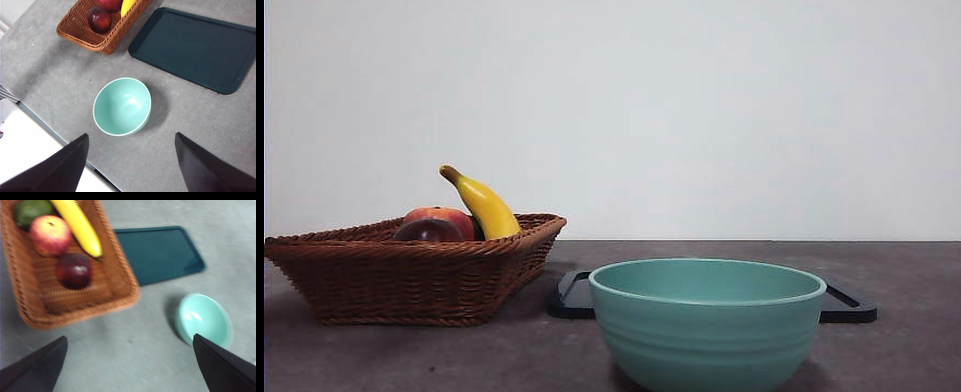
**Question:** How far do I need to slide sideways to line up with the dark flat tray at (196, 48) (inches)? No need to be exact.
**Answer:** right: 6 inches

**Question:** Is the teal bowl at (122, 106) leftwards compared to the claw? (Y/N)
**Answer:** Y

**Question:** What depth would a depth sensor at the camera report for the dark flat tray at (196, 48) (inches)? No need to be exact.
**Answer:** 16 inches

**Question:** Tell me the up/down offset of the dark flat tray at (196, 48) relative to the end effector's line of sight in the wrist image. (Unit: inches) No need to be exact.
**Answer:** up: 1 inch

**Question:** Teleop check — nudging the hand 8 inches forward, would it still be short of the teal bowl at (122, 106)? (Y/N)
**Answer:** Y

